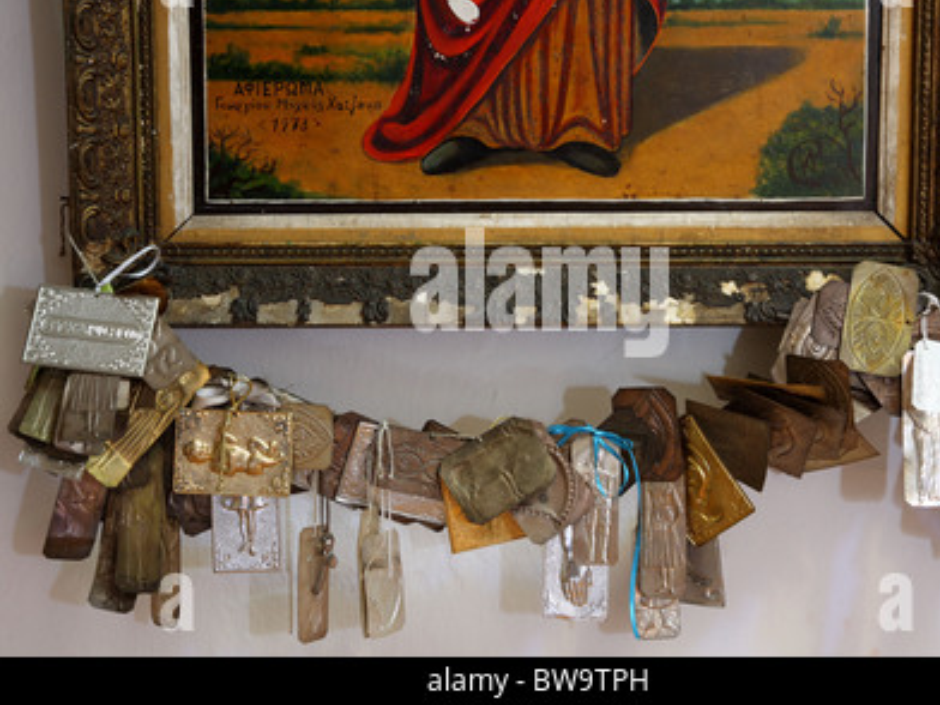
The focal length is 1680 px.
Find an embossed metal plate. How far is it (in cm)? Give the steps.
Location: (92, 332)
Edge pixels: (29, 329), (152, 334)
Apparent size = √((152 − 29)² + (334 − 329)²) = 123 px
Actual size ≈ 5.8 cm
Depth = focal length × actual size / apparent size = 1680 × 5.8 / 123 = 79.2 cm
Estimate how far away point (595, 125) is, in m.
0.838
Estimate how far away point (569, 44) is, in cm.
83.4
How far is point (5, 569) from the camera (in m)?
0.872
